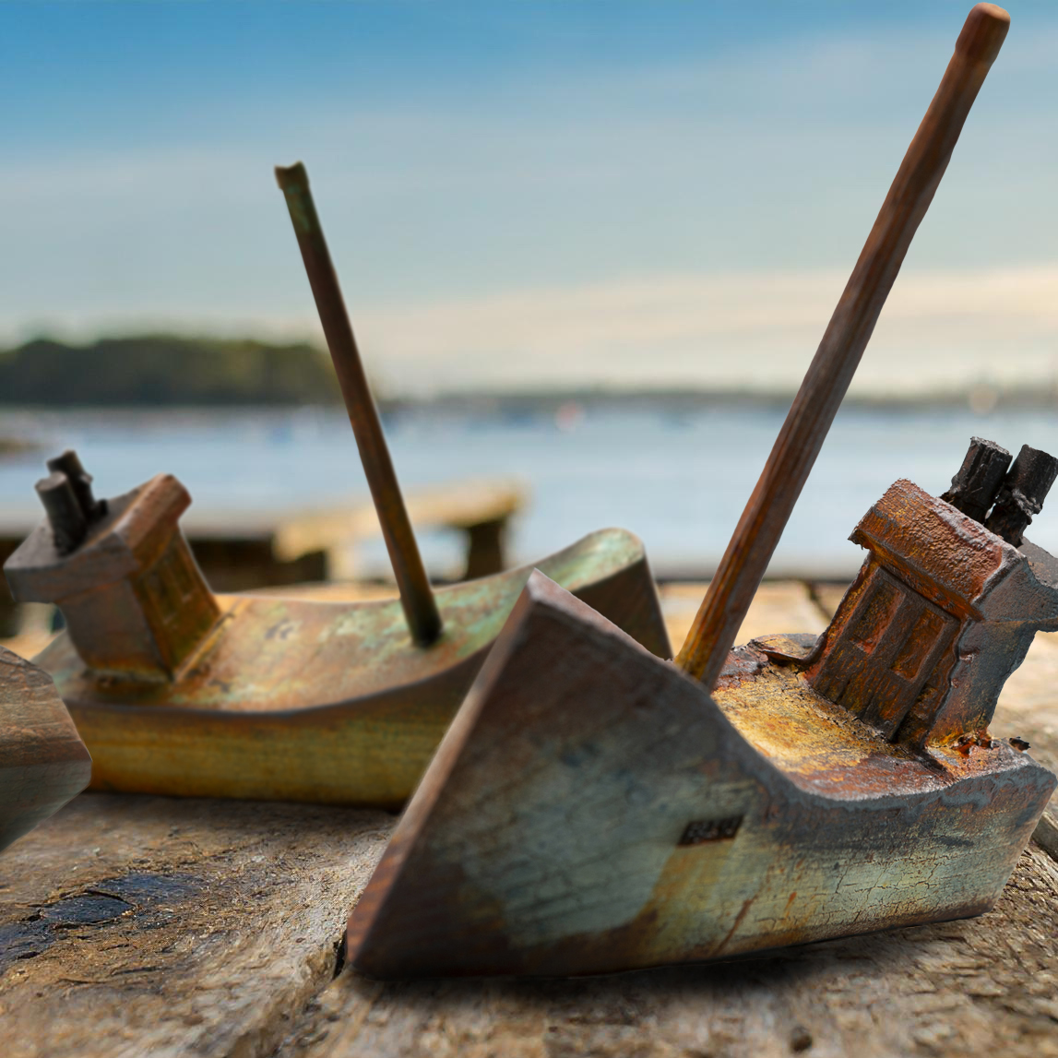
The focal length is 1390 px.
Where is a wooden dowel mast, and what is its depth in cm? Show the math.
Location: (360, 411)
Edge pixels: (292, 166), (432, 640)
Size in the image = √((432 − 292)² + (640 − 166)²) = 494 px
Physical size ≈ 10.1 cm
Depth = focal length × physical size / size in the image = 1390 × 10.1 / 494 = 28.4 cm
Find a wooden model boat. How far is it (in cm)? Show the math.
Location: (268, 659)
Edge pixels: (36, 659), (666, 648)
Size in the image = √((666 − 36)² + (659 − 648)²) = 630 px
Physical size ≈ 13.8 cm
Depth = focal length × physical size / size in the image = 1390 × 13.8 / 630 = 30.4 cm
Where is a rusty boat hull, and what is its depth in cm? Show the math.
Location: (675, 818)
Edge pixels: (400, 823), (1045, 802)
Size in the image = √((1045 − 400)² + (823 − 802)²) = 645 px
Physical size ≈ 9.3 cm
Depth = focal length × physical size / size in the image = 1390 × 9.3 / 645 = 20.0 cm
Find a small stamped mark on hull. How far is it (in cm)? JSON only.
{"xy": [710, 829], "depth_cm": 20.2}
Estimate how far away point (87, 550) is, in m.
0.298
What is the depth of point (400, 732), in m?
0.293
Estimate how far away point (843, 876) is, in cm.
21.9
